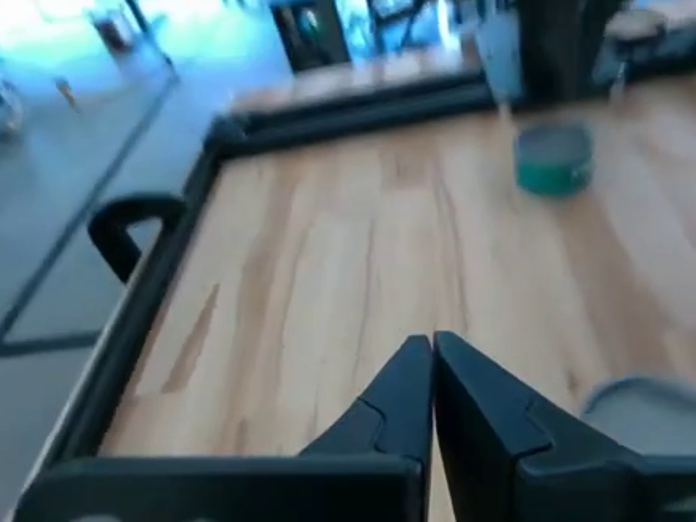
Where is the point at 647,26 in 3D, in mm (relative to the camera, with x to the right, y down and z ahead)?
(312, -244, 517)

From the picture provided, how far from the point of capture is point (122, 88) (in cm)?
339.4

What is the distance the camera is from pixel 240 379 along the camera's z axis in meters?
0.359

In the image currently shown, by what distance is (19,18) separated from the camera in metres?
4.320

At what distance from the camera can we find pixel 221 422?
338 millimetres

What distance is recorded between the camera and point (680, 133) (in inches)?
16.64

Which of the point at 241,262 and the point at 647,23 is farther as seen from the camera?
the point at 647,23

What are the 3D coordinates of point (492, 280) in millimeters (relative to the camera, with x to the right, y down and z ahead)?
(103, 14, 362)

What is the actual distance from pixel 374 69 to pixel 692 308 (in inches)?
18.49

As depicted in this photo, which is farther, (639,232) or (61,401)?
(61,401)

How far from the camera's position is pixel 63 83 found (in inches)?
142.31

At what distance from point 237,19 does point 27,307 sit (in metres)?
2.725

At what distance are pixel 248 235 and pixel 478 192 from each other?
208 mm

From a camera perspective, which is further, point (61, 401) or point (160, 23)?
point (160, 23)

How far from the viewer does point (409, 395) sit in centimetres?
7.4

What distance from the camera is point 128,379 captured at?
1.260 feet

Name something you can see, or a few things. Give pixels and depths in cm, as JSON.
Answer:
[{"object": "green-labelled can", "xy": [553, 155], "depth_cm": 39.7}]

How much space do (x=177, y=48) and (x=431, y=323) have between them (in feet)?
12.815
